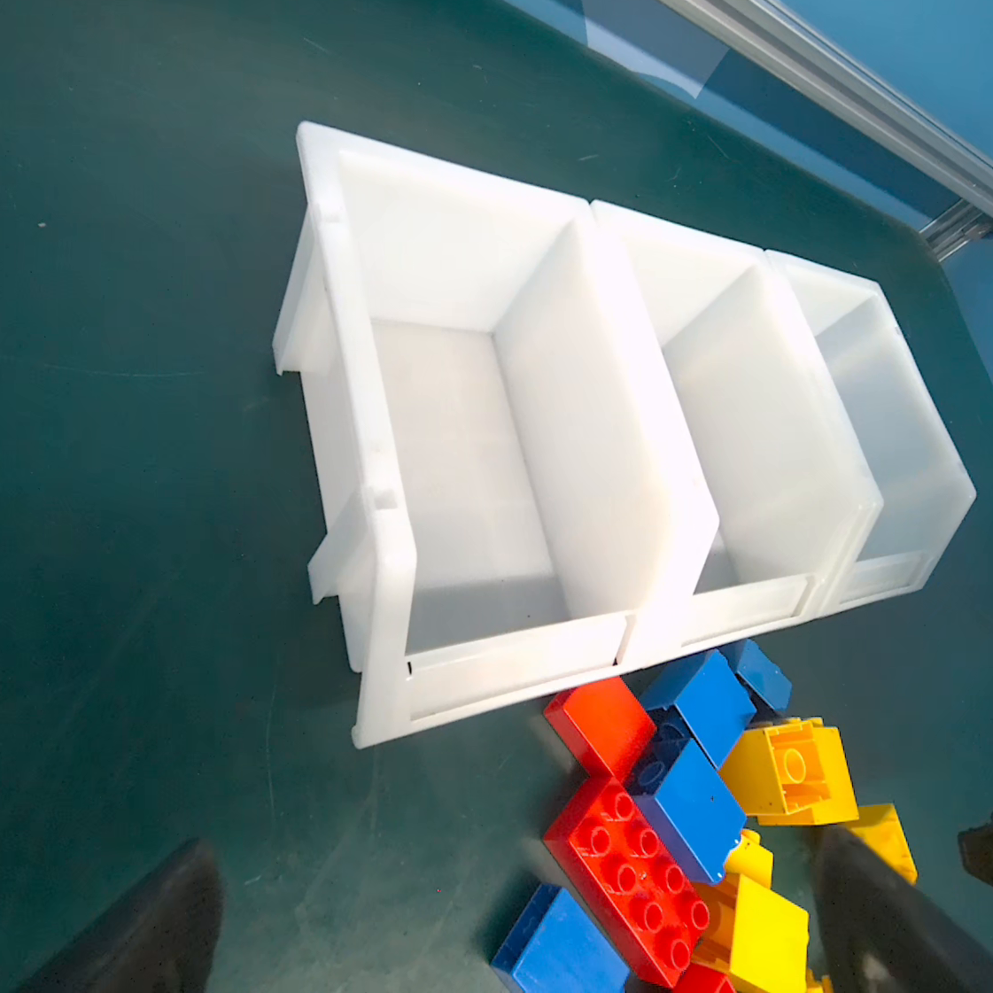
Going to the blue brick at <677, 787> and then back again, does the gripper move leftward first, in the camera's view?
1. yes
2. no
2.
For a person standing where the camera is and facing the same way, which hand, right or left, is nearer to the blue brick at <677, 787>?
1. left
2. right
2.
